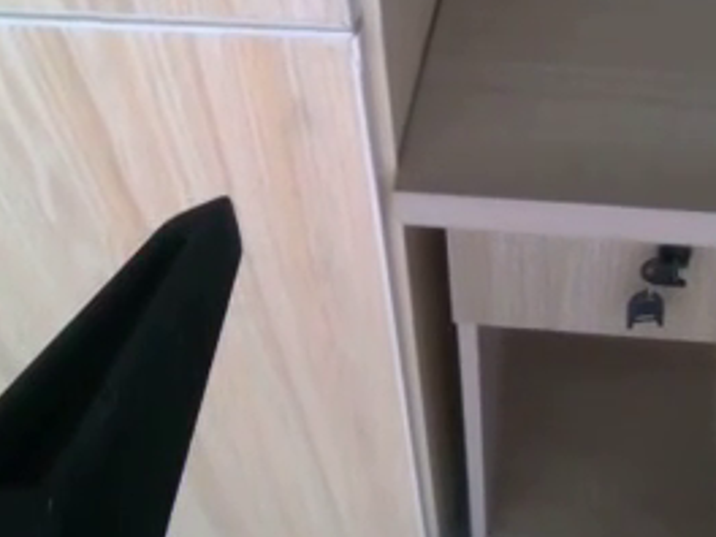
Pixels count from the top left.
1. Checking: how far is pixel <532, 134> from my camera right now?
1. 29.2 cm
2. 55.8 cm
2. 55.8 cm
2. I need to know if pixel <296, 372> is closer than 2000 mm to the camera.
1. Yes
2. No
1. Yes
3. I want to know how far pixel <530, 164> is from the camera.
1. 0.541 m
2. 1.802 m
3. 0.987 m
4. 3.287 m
1. 0.541 m
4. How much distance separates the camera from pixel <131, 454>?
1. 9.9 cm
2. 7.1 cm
1. 9.9 cm
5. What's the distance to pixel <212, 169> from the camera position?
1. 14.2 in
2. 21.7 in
2. 21.7 in
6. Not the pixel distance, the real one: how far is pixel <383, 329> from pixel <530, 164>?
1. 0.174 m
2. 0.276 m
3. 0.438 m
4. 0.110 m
1. 0.174 m
